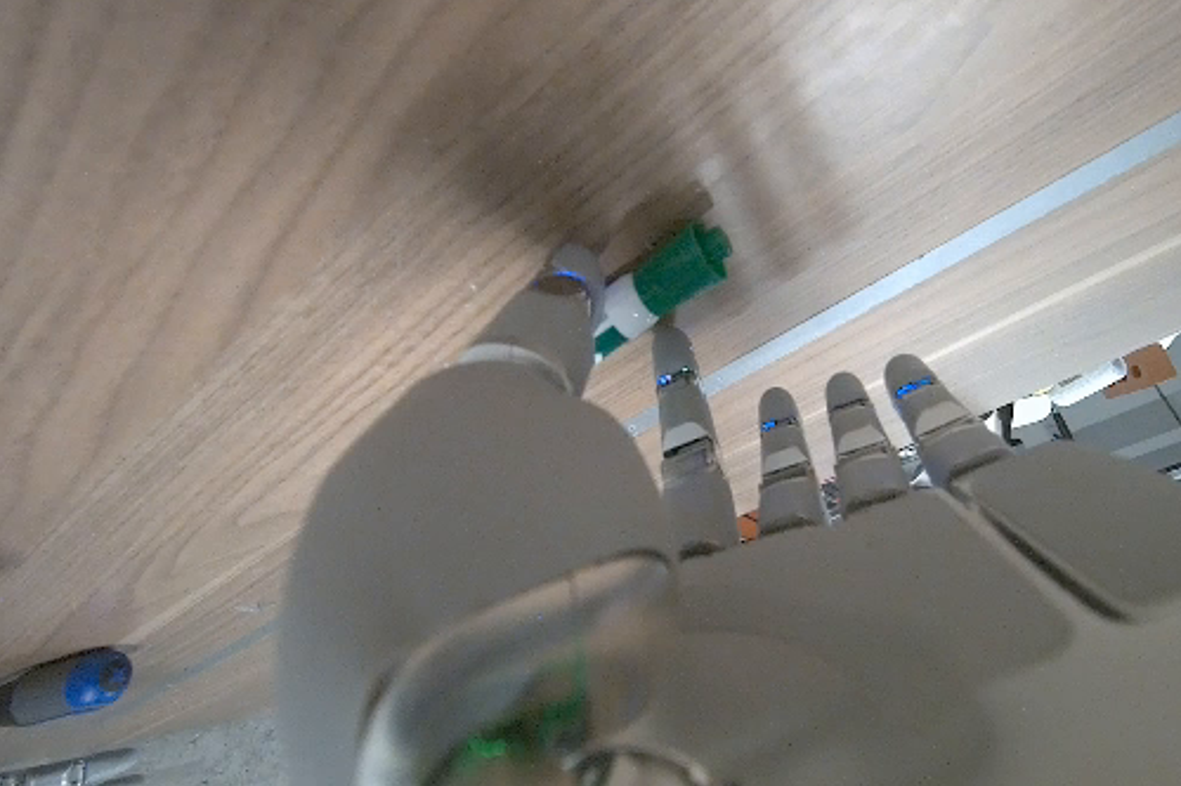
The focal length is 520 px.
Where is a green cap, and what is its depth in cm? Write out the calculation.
Pixel: (681, 272)
Edges: (644, 304), (723, 237)
Size in pixels = sqrt((723 - 644)^2 + (304 - 237)^2) = 104 px
True size: about 2.8 cm
Depth = focal length * true size / size in pixels = 520 * 2.8 / 104 = 14.0 cm
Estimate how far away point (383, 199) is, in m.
0.121
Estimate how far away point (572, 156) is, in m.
0.124
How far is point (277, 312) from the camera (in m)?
0.141
